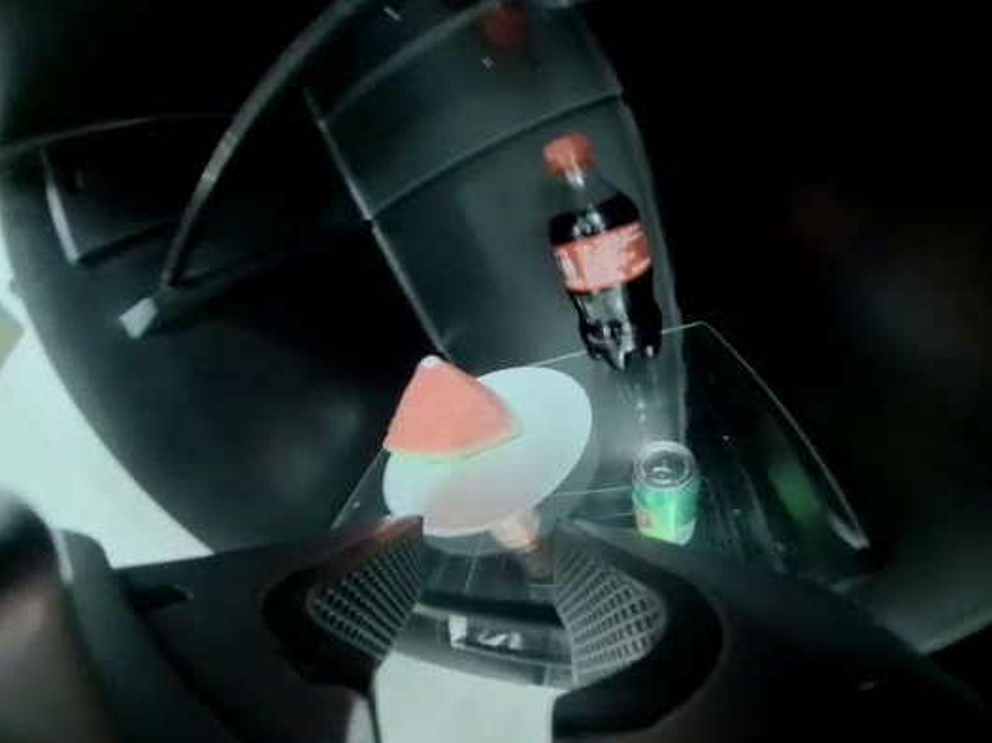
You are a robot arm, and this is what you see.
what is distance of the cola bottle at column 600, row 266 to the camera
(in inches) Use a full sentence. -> The cola bottle at column 600, row 266 lies at roughly 6.4 in from the camera.
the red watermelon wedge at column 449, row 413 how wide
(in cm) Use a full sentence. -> The red watermelon wedge at column 449, row 413 is approximately 7.0 cm in width.
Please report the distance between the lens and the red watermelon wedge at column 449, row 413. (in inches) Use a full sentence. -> In this image, the depth of the red watermelon wedge at column 449, row 413 is roughly 7.1 in.
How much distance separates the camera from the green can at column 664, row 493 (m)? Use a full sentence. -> In this image, the depth of the green can at column 664, row 493 is roughly 0.216 m.
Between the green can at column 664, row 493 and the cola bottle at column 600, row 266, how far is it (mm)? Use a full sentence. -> The straight-line distance between the cola bottle at column 600, row 266 and the green can at column 664, row 493 is 192 mm.
